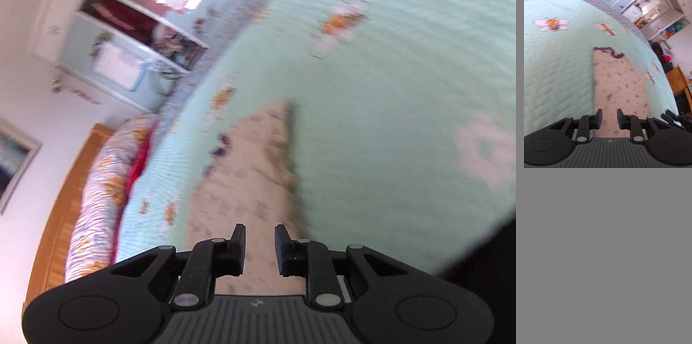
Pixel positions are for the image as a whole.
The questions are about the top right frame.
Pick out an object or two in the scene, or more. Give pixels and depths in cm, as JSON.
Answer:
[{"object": "mint green quilted bed", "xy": [553, 71], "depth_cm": 18.0}, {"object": "wooden cabinet", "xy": [680, 80], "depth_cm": 124.7}, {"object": "beige garment", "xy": [619, 84], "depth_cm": 26.2}]

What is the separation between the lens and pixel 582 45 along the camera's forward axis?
0.922ft

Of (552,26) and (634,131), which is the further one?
(552,26)

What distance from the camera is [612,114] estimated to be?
0.670 feet

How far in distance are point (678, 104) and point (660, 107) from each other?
125.9 cm

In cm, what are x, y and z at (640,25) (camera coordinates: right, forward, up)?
(167.2, 411.4, 306.0)

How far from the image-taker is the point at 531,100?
12.5 cm

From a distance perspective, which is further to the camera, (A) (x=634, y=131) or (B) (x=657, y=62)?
(B) (x=657, y=62)

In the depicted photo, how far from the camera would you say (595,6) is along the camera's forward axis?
65.2 cm

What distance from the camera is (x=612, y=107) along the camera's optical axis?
0.694 feet

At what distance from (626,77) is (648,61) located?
0.49 metres

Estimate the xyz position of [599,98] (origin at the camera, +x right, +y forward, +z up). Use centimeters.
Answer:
(-1.8, 20.3, -3.1)

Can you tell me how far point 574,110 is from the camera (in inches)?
6.79

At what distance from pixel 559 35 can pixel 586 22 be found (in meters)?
0.20

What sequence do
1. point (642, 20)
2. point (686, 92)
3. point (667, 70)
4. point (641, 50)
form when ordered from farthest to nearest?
point (642, 20), point (667, 70), point (686, 92), point (641, 50)

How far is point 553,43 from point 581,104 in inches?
6.99

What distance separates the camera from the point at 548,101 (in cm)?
14.6

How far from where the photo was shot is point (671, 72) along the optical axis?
4.630 feet
